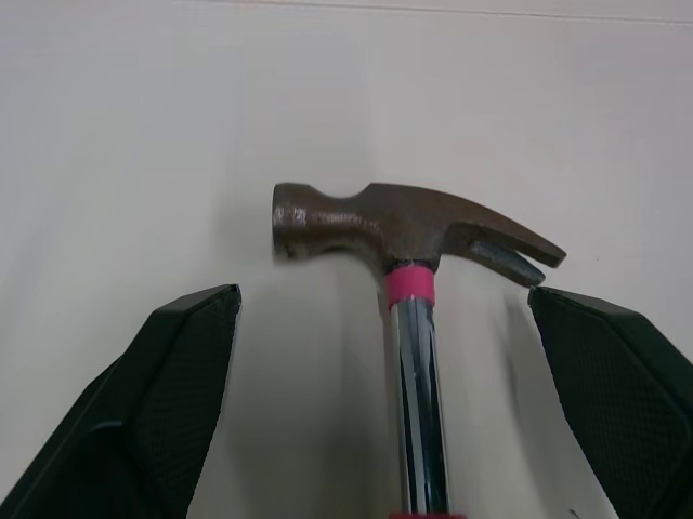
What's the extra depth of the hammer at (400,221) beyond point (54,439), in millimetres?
47
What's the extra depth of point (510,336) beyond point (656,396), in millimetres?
45
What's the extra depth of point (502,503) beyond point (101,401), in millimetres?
27
